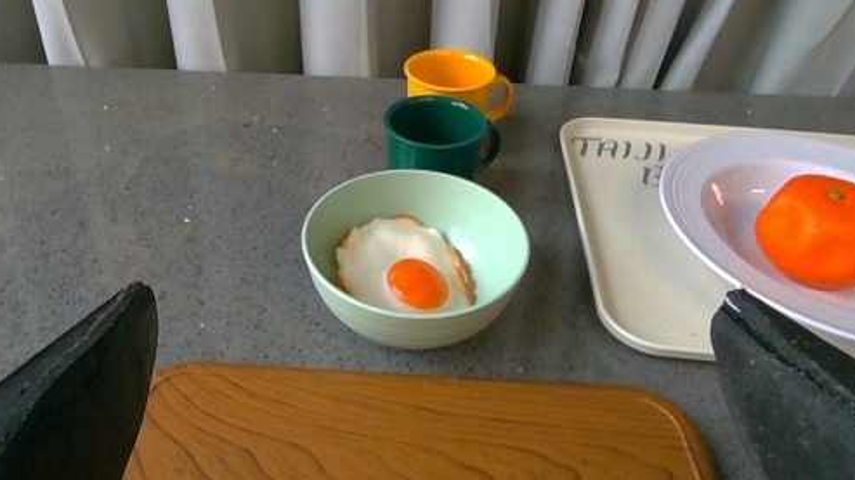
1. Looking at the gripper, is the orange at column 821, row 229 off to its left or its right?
right
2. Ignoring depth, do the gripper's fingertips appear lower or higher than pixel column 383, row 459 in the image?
higher
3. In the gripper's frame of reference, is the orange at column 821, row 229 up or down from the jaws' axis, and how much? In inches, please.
6.8 inches down
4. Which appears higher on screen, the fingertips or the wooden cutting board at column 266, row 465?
the fingertips
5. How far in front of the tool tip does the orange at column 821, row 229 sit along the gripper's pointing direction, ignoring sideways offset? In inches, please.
10.2 inches
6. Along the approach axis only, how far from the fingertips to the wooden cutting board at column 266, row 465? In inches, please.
5.0 inches
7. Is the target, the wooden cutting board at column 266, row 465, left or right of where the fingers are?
left
